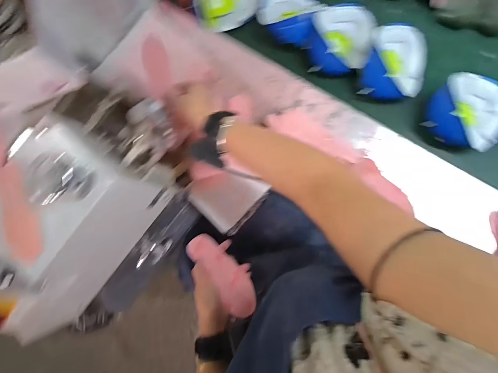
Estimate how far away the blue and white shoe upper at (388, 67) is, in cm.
58.5
